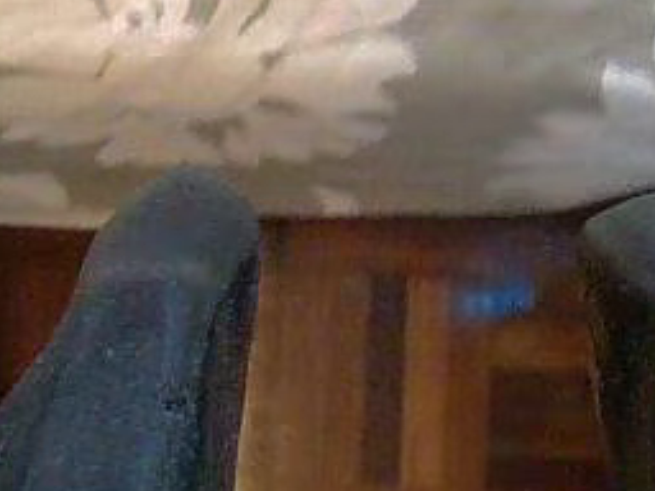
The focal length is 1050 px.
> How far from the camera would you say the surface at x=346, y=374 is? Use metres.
0.627 metres.
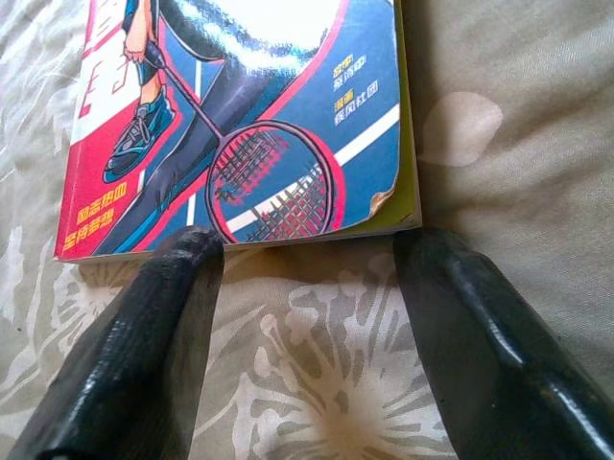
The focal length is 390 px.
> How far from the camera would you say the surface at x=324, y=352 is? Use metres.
0.107 metres.
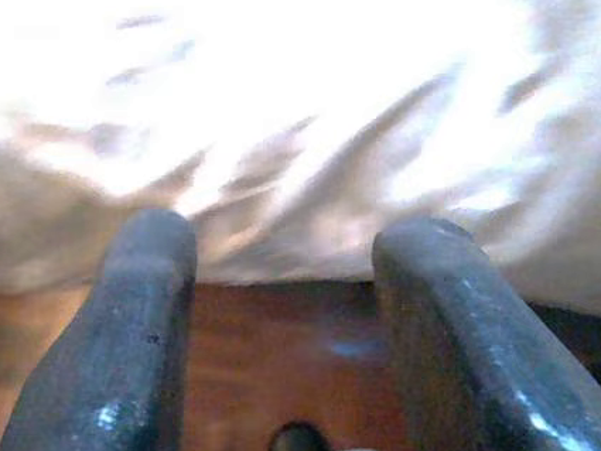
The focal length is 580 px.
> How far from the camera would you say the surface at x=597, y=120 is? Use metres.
0.228 metres.
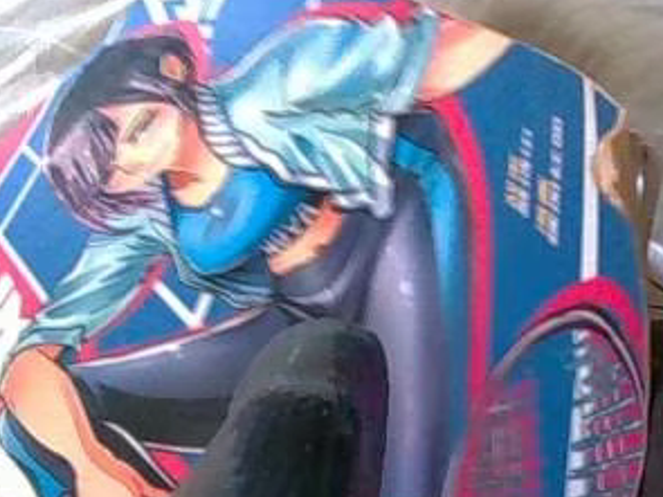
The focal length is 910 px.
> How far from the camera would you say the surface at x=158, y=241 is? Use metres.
0.185 metres.
